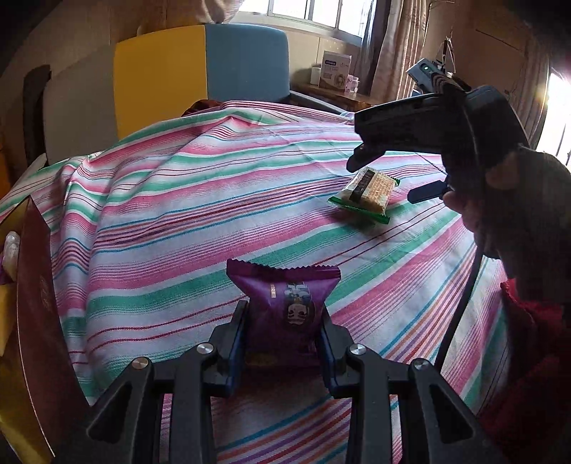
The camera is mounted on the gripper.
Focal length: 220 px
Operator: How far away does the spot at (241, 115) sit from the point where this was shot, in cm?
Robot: 33.4 centimeters.
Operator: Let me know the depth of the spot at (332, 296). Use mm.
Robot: 141 millimeters.
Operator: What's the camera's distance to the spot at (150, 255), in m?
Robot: 0.144 meters.
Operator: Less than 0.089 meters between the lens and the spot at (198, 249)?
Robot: No.
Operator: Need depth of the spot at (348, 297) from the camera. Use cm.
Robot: 14.2 centimeters.
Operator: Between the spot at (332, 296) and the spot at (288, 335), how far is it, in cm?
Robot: 5.7 centimeters.
